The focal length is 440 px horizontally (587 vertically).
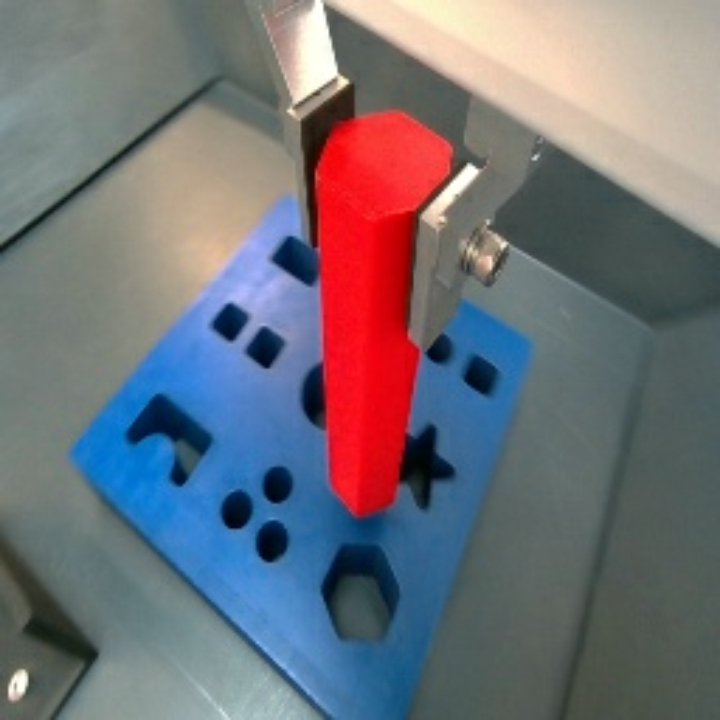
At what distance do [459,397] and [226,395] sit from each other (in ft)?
0.521

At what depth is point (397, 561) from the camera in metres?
0.252

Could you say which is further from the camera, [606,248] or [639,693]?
[606,248]

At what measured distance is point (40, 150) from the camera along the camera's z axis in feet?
1.420

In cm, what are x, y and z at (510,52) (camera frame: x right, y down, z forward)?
(2.6, -3.9, 7.3)

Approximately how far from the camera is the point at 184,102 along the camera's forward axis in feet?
1.745

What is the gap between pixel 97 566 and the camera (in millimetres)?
291

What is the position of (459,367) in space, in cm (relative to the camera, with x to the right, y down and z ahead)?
(7.7, 0.4, 31.3)

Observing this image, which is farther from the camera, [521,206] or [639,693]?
[521,206]

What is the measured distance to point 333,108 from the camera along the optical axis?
0.414 feet

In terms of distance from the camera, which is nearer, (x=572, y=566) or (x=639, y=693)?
(x=639, y=693)

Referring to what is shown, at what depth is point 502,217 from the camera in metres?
0.438

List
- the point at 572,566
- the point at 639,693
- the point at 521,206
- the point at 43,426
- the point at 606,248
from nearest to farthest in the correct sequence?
1. the point at 639,693
2. the point at 572,566
3. the point at 43,426
4. the point at 606,248
5. the point at 521,206

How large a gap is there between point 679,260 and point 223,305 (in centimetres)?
37.2

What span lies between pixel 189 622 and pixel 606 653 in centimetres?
25.7

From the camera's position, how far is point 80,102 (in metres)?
0.456

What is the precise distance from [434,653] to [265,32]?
0.271 meters

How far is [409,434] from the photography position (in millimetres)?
288

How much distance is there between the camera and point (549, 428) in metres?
0.352

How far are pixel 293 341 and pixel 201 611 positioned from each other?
5.81 inches

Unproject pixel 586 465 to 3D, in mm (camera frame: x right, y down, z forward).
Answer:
(182, 62, 339)

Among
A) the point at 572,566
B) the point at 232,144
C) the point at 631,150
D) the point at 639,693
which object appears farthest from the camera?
the point at 232,144

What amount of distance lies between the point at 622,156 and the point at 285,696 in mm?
275
